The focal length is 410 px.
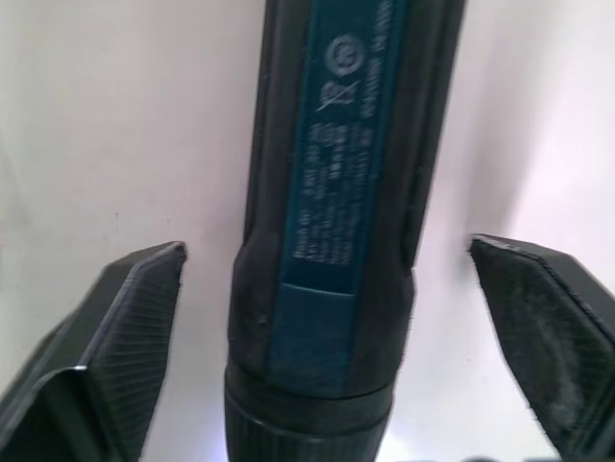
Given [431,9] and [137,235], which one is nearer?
[431,9]

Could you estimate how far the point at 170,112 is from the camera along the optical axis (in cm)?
9.1

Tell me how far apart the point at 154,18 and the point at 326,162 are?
5.2 centimetres

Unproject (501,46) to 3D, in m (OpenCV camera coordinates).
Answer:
(0.042, -0.039, 0.087)

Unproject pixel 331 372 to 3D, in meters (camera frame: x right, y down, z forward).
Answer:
(0.005, 0.027, 0.078)

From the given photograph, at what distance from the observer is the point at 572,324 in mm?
65

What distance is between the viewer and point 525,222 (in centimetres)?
9.9

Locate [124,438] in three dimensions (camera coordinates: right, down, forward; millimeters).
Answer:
(-29, 33, 65)

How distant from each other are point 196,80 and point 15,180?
5.3cm

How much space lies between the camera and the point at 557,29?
8.6 centimetres

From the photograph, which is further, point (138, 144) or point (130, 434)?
point (138, 144)

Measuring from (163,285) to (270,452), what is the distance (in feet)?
0.133

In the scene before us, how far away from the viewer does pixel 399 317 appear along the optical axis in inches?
3.07

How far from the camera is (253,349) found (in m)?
0.081

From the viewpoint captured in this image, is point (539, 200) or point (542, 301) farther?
point (539, 200)

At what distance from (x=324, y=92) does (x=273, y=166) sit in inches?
0.60

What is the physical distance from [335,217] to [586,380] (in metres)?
0.046

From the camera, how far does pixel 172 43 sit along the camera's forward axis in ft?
0.280

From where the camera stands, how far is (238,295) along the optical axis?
8.3 centimetres

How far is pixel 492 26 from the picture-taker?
0.085 m

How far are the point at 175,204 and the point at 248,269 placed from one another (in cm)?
3.2
